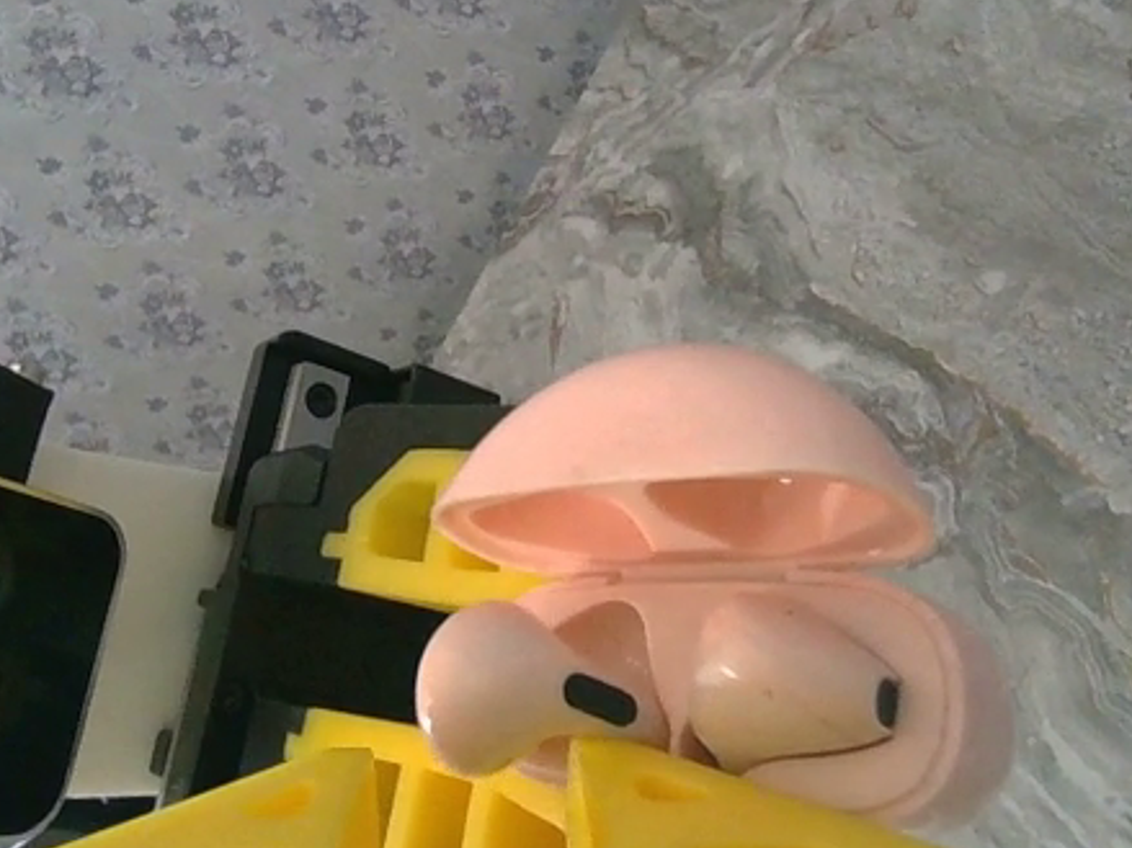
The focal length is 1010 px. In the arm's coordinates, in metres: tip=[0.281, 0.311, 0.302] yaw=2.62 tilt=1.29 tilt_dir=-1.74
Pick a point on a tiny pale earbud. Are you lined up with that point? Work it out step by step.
Tiny pale earbud: at (787, 689)
Spot straight below the gripper: (490, 793)
Error right in the picture: about 0.028 m
Error up in the picture: about 0.003 m
Picture right, in the arm's axes = (cos(yaw), sin(yaw)) = (cos(2.62), sin(2.62)) = (-0.867, 0.498)
Picture up, in the arm's axes = (-sin(yaw), cos(yaw)) = (-0.498, -0.867)
Move = error right * picture right + error up * picture up = 0.028 * (-0.867, 0.498) + 0.003 * (-0.498, -0.867) = (-0.026, 0.011) m
Goal = tip + move = (0.281, 0.311) + (-0.026, 0.011) = (0.255, 0.322) m
Distance to move = sqrt((-0.026)^2 + 0.011^2) = 0.028 m
Lined up (within 0.02 m)? 0.028 >= 0.02, so no
